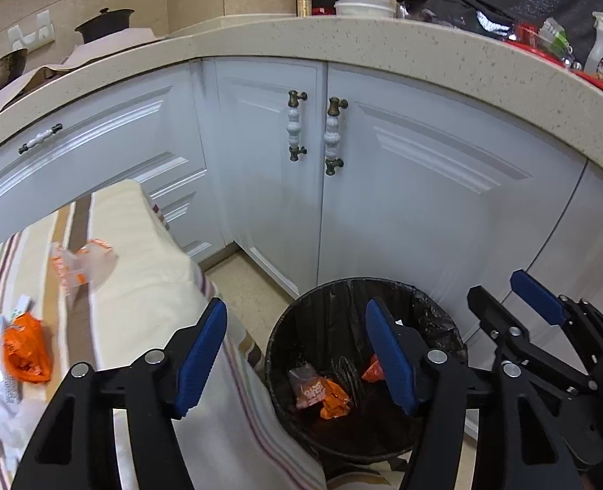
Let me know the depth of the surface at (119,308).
about 170 mm
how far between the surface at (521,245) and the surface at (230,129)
about 604 mm
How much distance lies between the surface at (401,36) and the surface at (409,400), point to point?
about 288 mm
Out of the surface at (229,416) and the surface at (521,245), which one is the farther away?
the surface at (521,245)
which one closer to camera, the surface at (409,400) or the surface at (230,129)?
the surface at (409,400)
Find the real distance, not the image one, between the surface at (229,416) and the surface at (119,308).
about 115 mm
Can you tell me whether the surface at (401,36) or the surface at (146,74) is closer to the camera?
the surface at (401,36)
